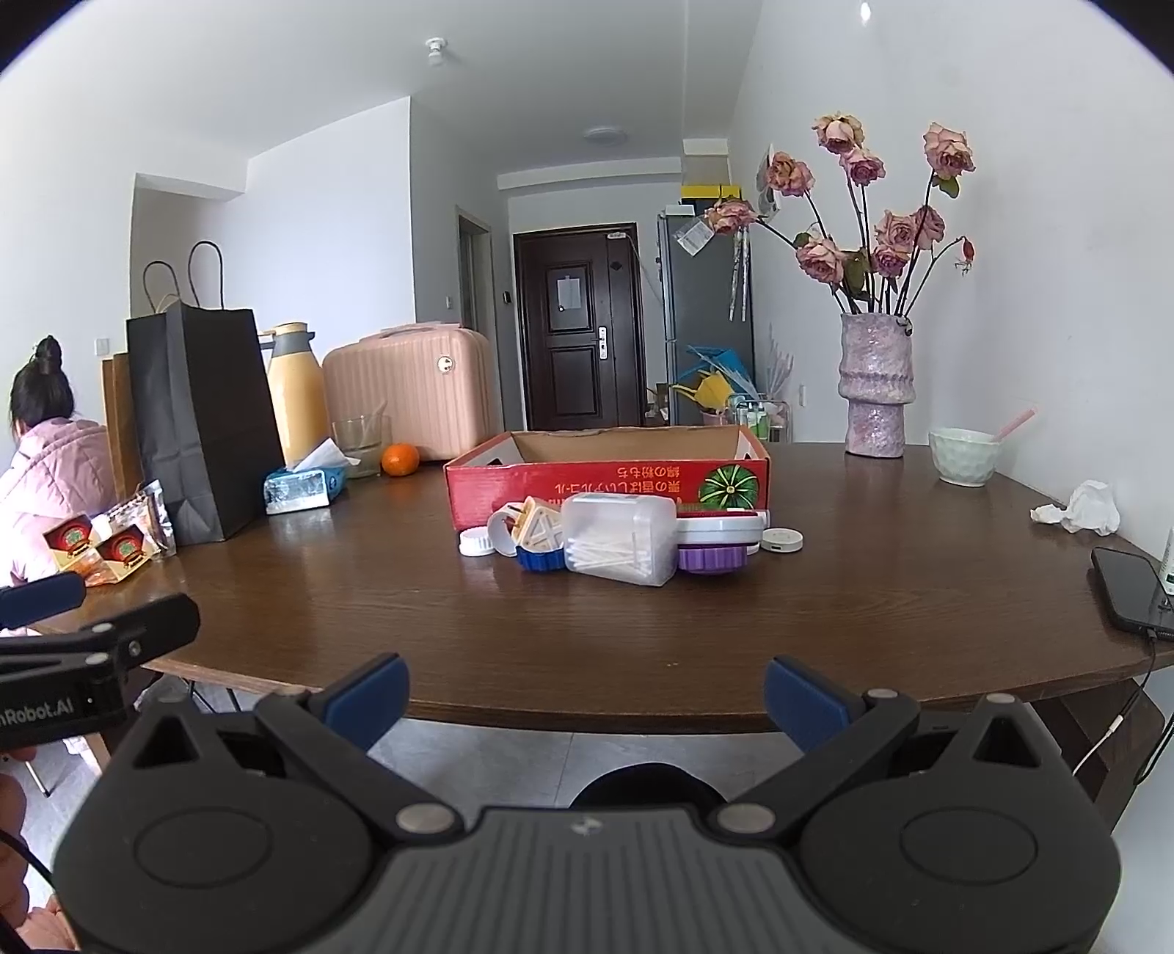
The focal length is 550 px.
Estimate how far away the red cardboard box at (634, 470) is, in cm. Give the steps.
True size ~ 32.1 cm
Endpoints: (448, 483), (768, 461)
Size in the image = sqrt((768 - 448)**2 + (483 - 461)**2) = 321 px
Depth = focal length * true size / size in the image = 550 * 32.1 / 321 = 55.0 cm
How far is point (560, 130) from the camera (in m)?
3.289
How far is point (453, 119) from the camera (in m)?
2.878
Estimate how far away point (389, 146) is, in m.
2.544
